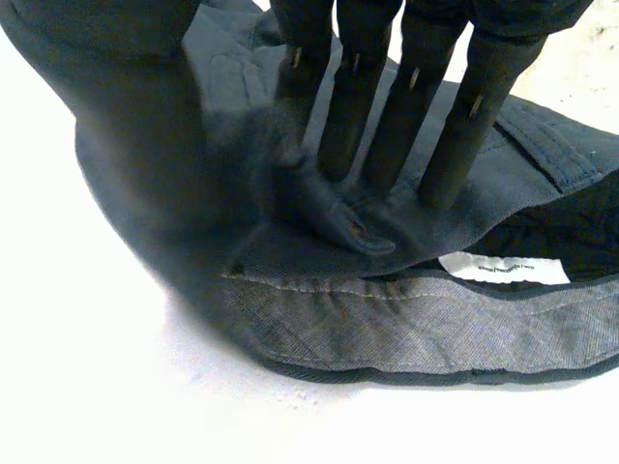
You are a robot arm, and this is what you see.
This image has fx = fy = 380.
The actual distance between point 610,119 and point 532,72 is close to 0.130 meters.
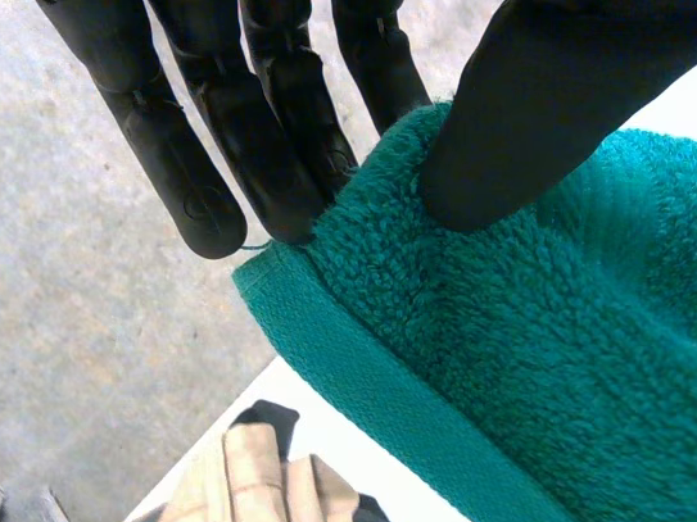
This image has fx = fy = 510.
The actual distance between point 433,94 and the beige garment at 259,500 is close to 0.630 meters.
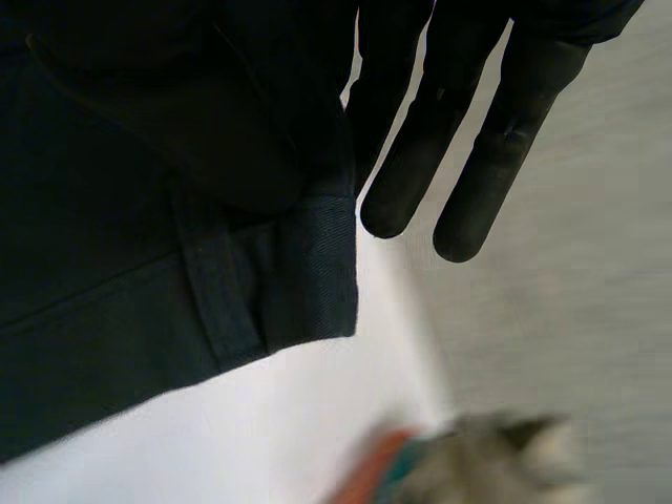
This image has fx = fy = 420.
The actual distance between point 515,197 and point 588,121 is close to 0.131 meters.
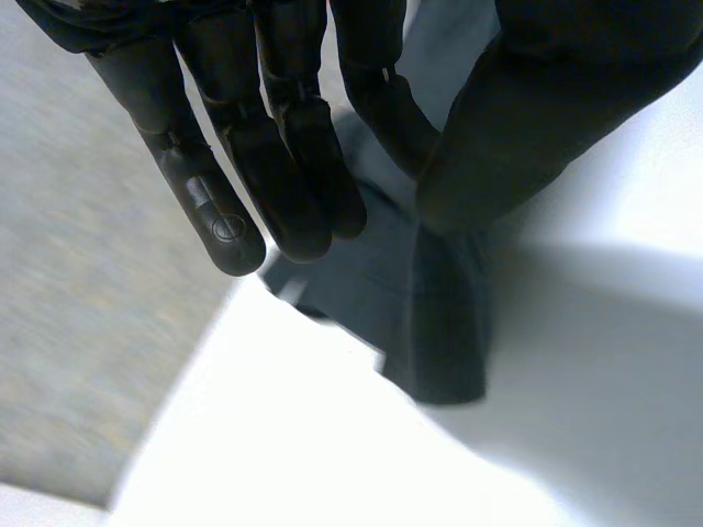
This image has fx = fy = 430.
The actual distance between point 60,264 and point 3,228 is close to 0.072 meters.
